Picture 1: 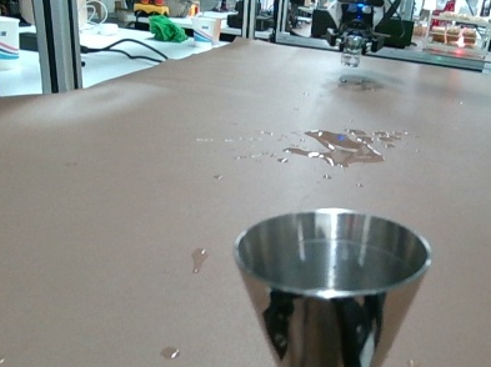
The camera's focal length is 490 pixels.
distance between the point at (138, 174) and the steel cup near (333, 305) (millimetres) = 404
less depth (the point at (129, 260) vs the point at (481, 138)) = point at (129, 260)
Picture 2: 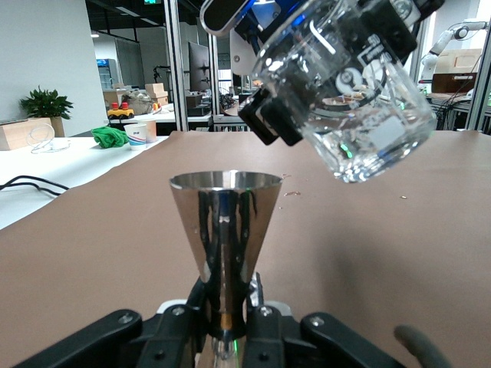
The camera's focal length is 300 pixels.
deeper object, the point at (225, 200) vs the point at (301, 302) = point at (301, 302)
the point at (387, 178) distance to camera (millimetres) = 657
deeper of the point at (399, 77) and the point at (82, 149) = point at (82, 149)
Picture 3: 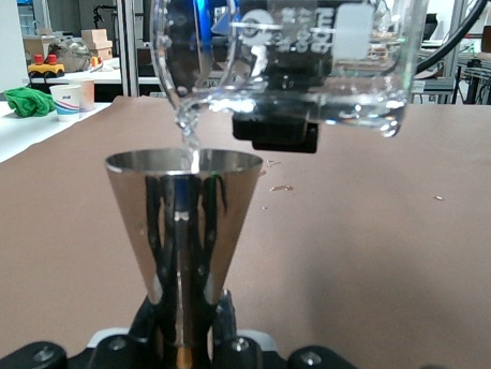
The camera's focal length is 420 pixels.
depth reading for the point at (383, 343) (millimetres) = 309
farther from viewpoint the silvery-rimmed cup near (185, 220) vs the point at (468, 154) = point at (468, 154)
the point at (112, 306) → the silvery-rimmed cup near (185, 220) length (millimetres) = 264
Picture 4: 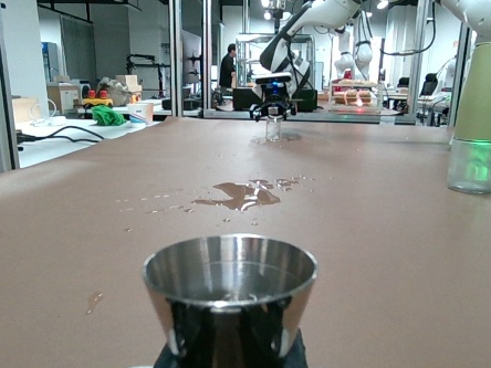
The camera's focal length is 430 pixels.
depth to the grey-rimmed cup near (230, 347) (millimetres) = 105
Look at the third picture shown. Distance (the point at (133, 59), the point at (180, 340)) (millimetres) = 1181
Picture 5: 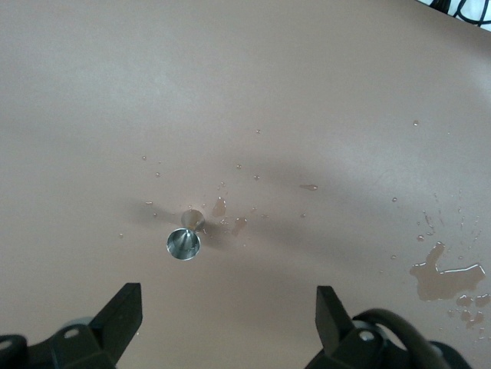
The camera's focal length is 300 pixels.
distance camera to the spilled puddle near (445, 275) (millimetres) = 591
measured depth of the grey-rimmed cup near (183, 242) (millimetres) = 429
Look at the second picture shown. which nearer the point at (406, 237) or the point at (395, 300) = point at (395, 300)
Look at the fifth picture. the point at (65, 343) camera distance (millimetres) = 99
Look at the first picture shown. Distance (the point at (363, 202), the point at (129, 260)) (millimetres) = 230
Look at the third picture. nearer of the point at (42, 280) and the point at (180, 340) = point at (180, 340)
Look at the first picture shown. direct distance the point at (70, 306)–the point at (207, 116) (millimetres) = 468
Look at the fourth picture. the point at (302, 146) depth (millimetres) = 1143
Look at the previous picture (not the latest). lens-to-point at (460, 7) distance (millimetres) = 1035
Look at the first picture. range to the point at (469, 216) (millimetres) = 443
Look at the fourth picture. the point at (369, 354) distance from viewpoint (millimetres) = 266
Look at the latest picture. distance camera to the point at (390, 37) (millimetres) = 496
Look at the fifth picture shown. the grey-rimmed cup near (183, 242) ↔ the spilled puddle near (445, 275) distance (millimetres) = 524
